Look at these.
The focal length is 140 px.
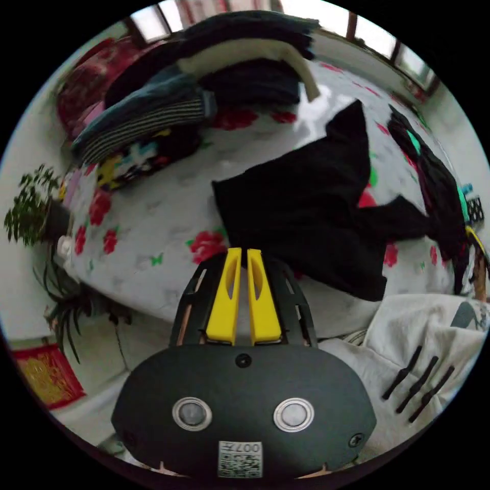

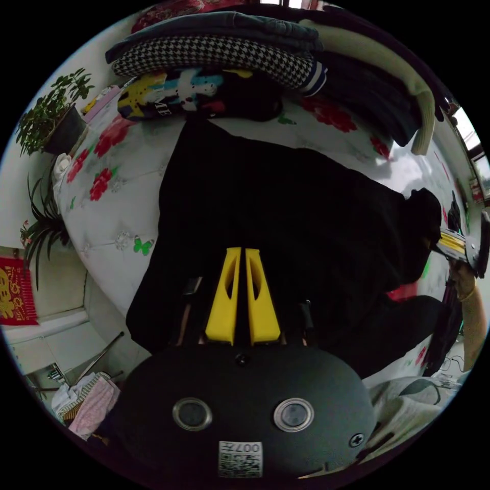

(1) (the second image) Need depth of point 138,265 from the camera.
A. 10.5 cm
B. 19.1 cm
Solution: B
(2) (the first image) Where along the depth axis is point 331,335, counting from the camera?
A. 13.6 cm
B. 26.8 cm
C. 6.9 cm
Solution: B
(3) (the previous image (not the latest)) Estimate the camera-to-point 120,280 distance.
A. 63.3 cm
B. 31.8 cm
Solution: B
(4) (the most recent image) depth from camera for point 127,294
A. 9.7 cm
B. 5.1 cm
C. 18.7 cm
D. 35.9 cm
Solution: C
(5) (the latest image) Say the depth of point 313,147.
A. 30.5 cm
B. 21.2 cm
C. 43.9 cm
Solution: B
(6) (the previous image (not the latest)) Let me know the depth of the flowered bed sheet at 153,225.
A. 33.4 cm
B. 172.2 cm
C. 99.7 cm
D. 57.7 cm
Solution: A
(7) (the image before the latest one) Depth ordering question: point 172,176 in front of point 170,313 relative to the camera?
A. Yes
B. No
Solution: B
